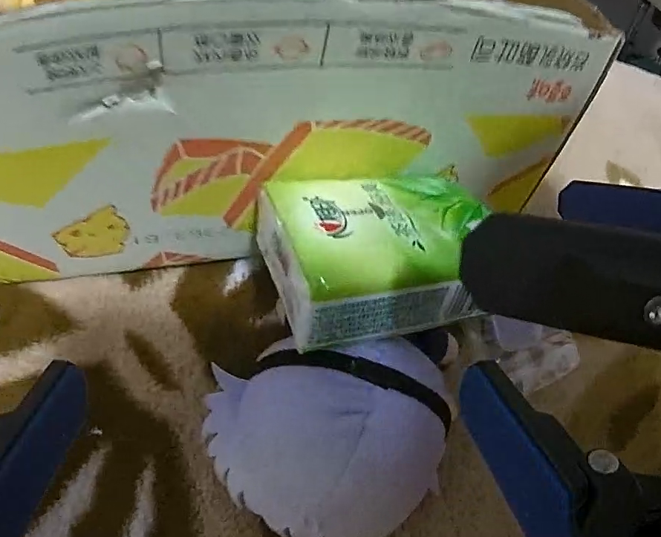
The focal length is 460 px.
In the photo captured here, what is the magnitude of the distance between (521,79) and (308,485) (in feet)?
0.455

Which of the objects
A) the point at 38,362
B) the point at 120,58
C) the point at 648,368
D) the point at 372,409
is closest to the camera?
the point at 120,58

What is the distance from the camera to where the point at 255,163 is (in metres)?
0.134

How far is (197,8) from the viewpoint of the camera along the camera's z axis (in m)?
0.084

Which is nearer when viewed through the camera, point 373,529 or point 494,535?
point 373,529

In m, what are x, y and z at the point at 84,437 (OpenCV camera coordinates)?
(-0.083, 0.060, 0.134)

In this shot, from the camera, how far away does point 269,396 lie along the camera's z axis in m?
0.123

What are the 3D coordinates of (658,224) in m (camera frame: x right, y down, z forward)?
(0.119, -0.013, 0.133)

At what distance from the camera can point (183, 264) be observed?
170 millimetres

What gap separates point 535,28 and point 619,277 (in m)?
0.094

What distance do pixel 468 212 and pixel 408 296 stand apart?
0.040m

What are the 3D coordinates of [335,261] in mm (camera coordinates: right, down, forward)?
(1, -2, 112)

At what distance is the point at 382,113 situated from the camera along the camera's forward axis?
130 millimetres

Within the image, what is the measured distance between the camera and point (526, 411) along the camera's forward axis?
3.48 inches

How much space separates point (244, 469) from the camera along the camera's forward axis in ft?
0.393

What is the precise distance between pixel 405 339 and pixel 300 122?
72 millimetres

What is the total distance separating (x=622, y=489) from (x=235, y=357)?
0.132m

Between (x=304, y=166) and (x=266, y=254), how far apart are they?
0.031 m

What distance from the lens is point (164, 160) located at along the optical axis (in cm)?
12.2

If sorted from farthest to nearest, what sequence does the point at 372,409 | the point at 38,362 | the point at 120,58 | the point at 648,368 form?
the point at 648,368 > the point at 38,362 > the point at 372,409 > the point at 120,58

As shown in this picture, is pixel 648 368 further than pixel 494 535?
Yes

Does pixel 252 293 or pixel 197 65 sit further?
pixel 252 293

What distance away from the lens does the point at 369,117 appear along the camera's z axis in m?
0.131
